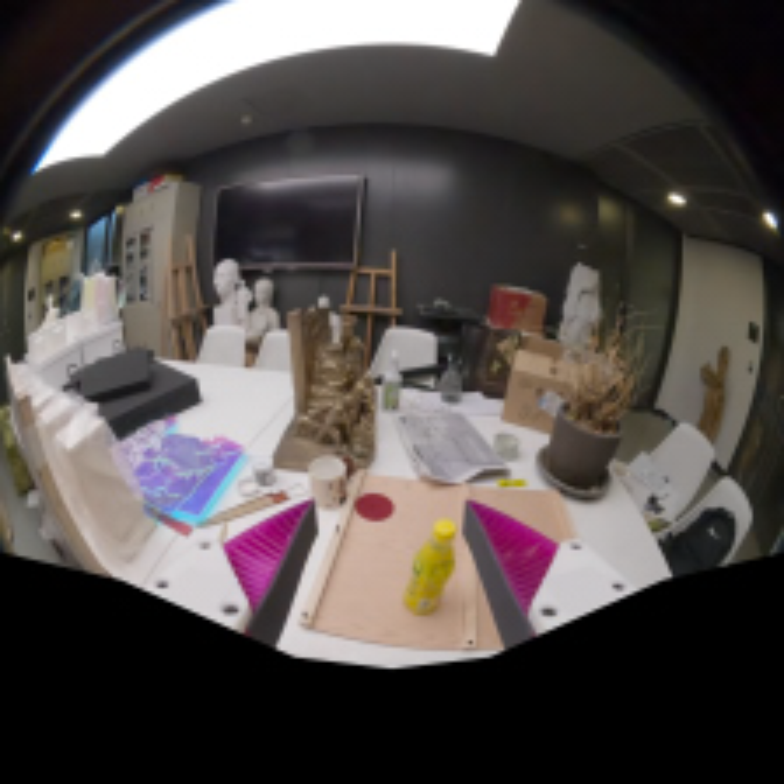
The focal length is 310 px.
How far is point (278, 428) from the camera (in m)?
0.965
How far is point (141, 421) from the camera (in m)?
0.802
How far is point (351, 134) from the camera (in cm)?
200.9
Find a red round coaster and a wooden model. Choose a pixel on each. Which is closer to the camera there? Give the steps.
Red round coaster: pixel (376, 509), depth ~ 68.2 cm
Wooden model: pixel (334, 390), depth ~ 90.4 cm
Depths: 68.2 < 90.4
Answer: red round coaster
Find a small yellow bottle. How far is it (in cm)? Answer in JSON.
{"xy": [435, 565], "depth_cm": 37.7}
